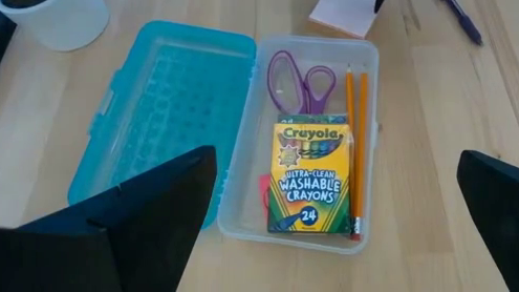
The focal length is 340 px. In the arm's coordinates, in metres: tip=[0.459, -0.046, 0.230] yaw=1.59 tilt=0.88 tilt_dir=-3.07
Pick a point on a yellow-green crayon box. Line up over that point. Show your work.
Yellow-green crayon box: pixel (309, 196)
Spot straight below the gripper: (335, 250)
Offset right in the picture ≈ -0.020 m
Offset up in the picture ≈ 0.042 m
Picture right, in the arm's axes = (cos(yaw), sin(yaw)) = (cos(1.59), sin(1.59)) = (-0.019, 1.000)
Picture up, in the arm's axes = (-sin(yaw), cos(yaw)) = (-1.000, -0.019)
Move = offset right × picture right + offset up × picture up = -0.020 × (-0.019, 1.000) + 0.042 × (-1.000, -0.019) = (-0.042, -0.021) m
New position = tip + move = (0.459, -0.046) + (-0.042, -0.021) = (0.417, -0.067) m
Length of the move = √((-0.042)² + (-0.021)²) = 0.047 m
Lined up before moving (within 0.02 m)? 0.047 ≥ 0.02, so no
